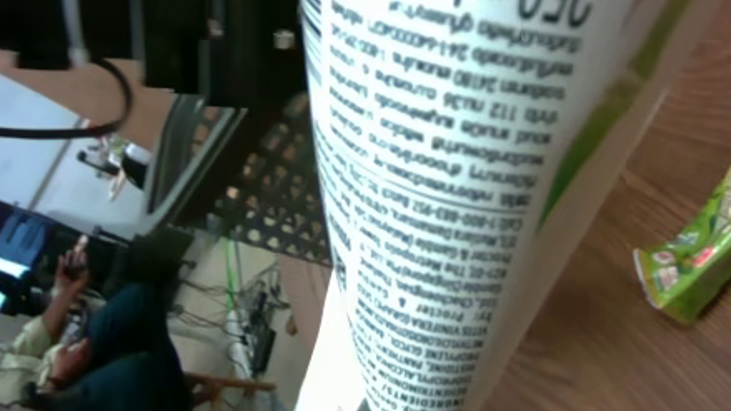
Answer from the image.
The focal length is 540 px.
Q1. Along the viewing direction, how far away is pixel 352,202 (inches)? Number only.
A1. 2.5

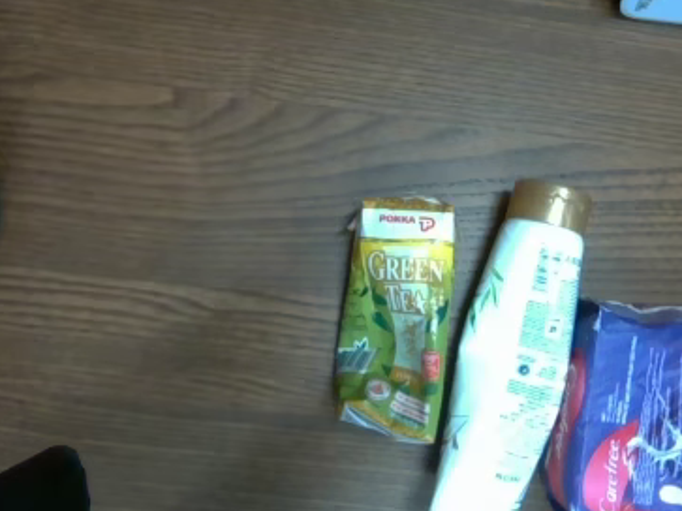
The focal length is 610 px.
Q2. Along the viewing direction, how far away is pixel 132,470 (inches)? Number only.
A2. 14.7

